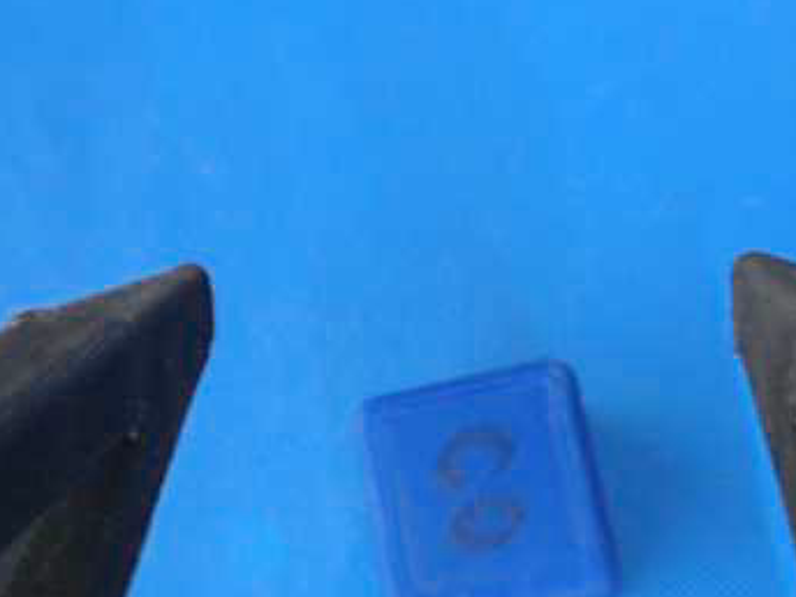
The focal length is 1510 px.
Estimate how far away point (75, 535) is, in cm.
12.8
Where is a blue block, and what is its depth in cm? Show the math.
Position in the image: (487, 494)
Opposite edges: (380, 526), (597, 479)
Span in pixels = √((597 - 380)² + (526 - 479)²) = 222 px
True span ≈ 3.8 cm
Depth = focal length × true span / span in pixels = 1510 × 3.8 / 222 = 25.8 cm
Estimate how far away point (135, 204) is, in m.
0.323
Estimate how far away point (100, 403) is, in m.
0.129
